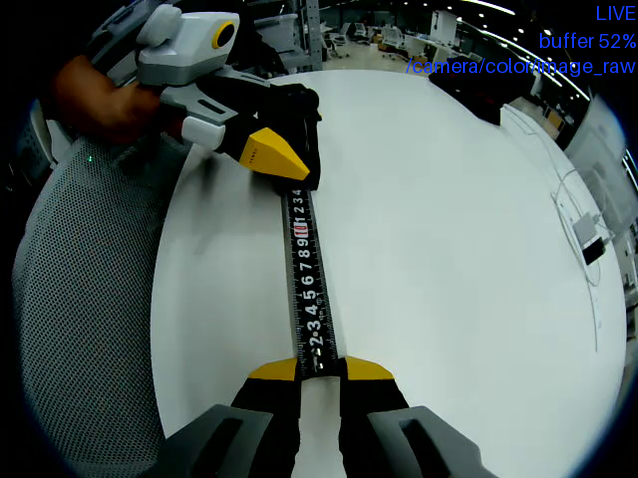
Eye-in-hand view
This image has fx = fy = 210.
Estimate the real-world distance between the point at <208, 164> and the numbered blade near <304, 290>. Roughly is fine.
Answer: 200 mm.
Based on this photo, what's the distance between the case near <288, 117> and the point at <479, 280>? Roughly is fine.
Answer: 210 mm.
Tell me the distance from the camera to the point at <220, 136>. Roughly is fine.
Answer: 117 mm.
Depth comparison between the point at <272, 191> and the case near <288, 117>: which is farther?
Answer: The point at <272, 191>.
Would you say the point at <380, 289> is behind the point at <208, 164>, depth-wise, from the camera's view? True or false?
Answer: False.
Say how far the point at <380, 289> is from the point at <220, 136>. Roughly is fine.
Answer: 155 mm.
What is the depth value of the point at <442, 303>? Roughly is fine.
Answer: 136 mm.
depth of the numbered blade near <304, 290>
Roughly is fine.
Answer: 125 mm.
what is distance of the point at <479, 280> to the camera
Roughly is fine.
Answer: 140 mm.
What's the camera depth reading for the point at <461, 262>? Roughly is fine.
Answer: 148 mm.
